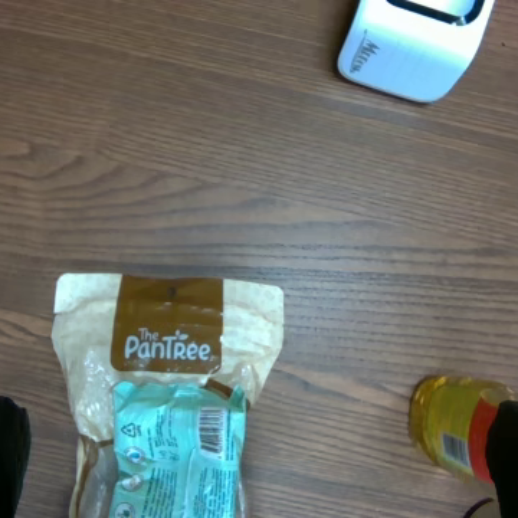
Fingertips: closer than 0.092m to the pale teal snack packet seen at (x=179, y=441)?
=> no
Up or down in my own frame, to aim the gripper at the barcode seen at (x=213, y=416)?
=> down
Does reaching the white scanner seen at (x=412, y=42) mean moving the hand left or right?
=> right
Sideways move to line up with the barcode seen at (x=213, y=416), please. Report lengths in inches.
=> left 0.8in
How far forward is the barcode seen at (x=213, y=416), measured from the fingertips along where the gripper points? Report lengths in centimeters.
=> 13.2cm
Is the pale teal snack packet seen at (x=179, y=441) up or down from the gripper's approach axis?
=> down
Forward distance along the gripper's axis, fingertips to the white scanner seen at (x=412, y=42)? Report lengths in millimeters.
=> 286mm
